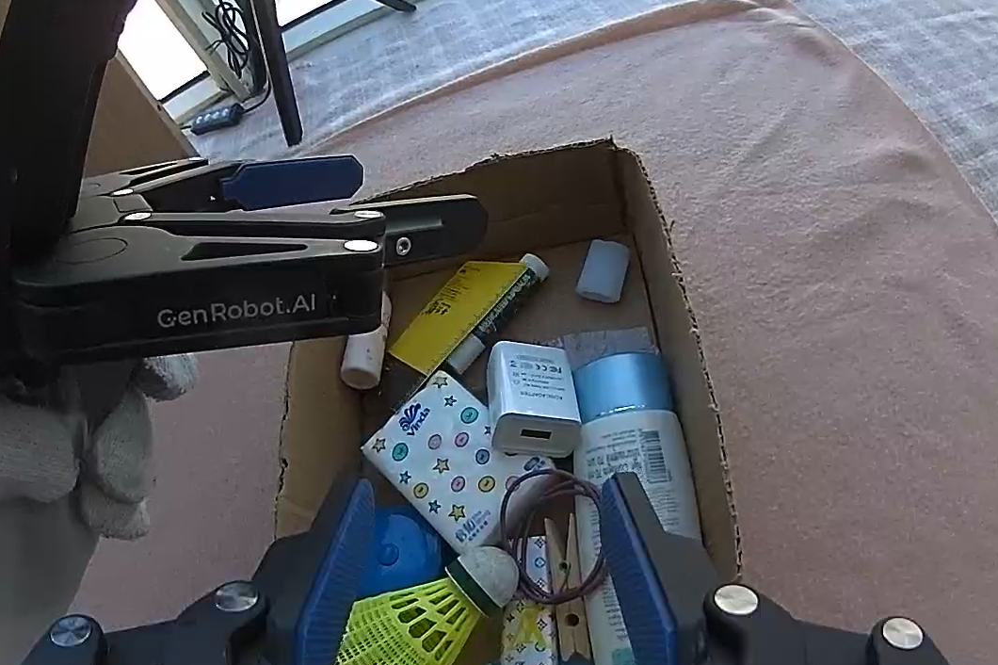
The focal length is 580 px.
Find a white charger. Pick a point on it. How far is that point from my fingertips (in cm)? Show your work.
Where the fingertips would meet: pixel (489, 499), depth ≈ 12.9 cm
White charger: pixel (530, 387), depth ≈ 23.9 cm
Forward = object depth - fingertip depth = 23.9 - 12.9 = 11.0 cm
Right of the fingertips ≈ 1.8 cm
Down from the fingertips ≈ -1.7 cm
Straight-line distance = √(forward² + right² + down²) = √(11.0² + 1.8² + (-1.7)²) = 11.3 cm
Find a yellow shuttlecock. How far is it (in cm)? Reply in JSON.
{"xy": [405, 638], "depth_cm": 19.1}
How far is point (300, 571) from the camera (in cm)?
8.5
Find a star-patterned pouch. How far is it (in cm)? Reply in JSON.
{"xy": [431, 450], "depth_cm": 24.9}
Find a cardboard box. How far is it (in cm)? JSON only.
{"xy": [556, 200], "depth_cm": 29.3}
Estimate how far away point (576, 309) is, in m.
0.291
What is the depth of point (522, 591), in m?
0.215
